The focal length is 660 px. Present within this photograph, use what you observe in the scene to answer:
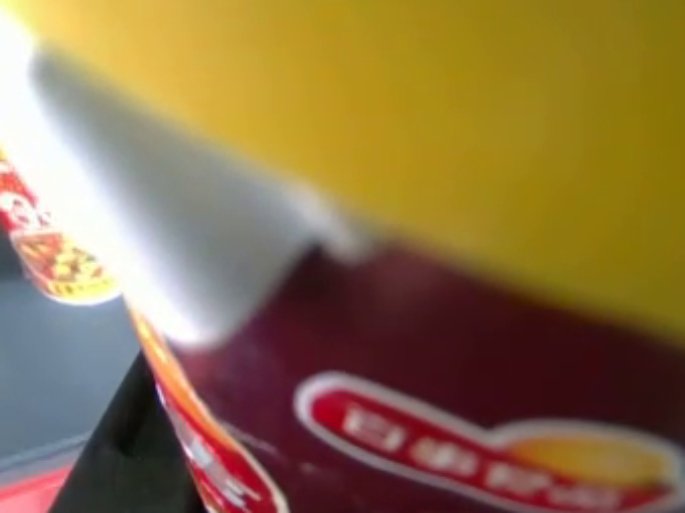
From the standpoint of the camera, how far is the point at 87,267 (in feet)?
1.084

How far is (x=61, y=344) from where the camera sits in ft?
1.071

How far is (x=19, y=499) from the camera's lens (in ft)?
0.904

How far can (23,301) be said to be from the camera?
34.3 cm

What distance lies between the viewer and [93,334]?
0.333 meters

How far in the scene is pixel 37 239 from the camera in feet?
1.011

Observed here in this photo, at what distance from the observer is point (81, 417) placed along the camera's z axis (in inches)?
11.74

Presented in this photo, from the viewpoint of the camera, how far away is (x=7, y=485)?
275 mm

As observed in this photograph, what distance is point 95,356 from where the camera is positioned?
32.4cm
